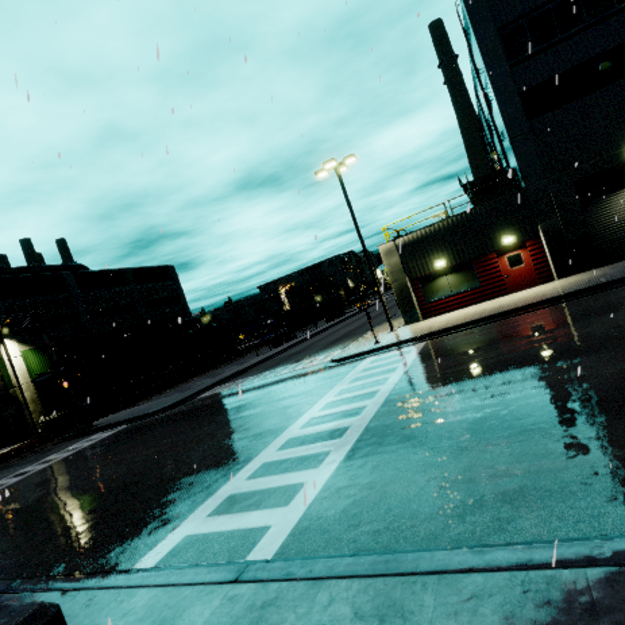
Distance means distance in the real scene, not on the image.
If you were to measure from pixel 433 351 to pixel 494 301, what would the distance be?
25.6 ft

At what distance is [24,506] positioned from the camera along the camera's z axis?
47.0ft

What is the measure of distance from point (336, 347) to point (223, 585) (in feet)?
78.5

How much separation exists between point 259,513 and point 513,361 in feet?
25.1

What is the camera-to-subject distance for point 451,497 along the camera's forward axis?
19.3ft

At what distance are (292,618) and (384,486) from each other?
300 centimetres

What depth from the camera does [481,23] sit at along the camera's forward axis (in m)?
21.4

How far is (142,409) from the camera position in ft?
99.8

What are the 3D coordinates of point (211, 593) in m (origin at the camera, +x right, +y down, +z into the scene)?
(-1.21, 3.38, 5.11)

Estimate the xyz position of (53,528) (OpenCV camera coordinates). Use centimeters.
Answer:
(-654, 548, 1082)

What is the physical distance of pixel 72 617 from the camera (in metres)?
5.67

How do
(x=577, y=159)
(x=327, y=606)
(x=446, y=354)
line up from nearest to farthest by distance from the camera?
1. (x=327, y=606)
2. (x=446, y=354)
3. (x=577, y=159)

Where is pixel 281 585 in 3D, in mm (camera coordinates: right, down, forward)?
(-346, 3073, 4793)

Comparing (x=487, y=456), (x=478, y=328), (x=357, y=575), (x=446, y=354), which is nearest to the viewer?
(x=357, y=575)

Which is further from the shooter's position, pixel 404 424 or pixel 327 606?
pixel 404 424

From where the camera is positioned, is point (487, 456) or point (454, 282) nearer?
point (487, 456)

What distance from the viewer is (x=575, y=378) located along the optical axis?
8.60m

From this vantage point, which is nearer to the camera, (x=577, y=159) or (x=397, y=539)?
(x=397, y=539)

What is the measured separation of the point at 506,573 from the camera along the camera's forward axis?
12.6 ft

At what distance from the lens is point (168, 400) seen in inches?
1210

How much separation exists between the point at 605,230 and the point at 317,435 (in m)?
18.9

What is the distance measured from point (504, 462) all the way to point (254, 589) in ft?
12.8

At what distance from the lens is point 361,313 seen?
59.8 meters
